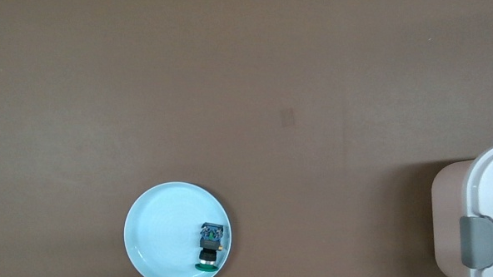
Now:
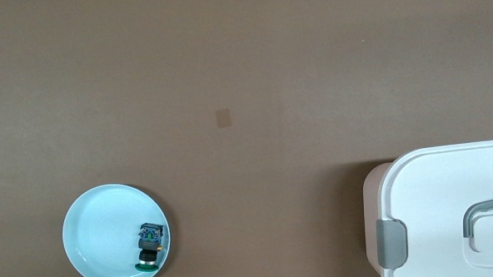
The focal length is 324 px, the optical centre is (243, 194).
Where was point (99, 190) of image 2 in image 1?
[161, 188]
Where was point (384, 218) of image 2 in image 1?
[470, 214]
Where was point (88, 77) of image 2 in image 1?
[155, 78]
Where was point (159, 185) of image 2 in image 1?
[221, 185]
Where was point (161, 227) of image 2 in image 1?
[221, 227]
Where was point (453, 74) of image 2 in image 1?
out of view
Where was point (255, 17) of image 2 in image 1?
[320, 18]
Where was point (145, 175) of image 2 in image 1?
[207, 174]
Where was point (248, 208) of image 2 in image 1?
[310, 208]
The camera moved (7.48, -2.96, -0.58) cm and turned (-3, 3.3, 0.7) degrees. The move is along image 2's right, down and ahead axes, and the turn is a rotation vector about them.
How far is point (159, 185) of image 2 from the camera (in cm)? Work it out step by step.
Same point in image 1: (221, 185)
Lens distortion: small
Without the rotation = (221, 185) rotated by (3, -3.3, -0.7) degrees = (202, 168)
Disparity in x = 202 - 159 = 43 px
Pixels from centre = 202 - 243 = -41 px
Depth = (focal length * move right - pixels from centre * move ahead) / disparity = (324 * 7.48 - (-41) * (-0.58)) / 43 = (2423.52 - 23.78) / 43 = 2399.74 / 43 = 55.8 cm
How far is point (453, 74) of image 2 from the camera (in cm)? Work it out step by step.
Same point in image 1: out of view, so can't triangulate
Depth: about 53.9 cm
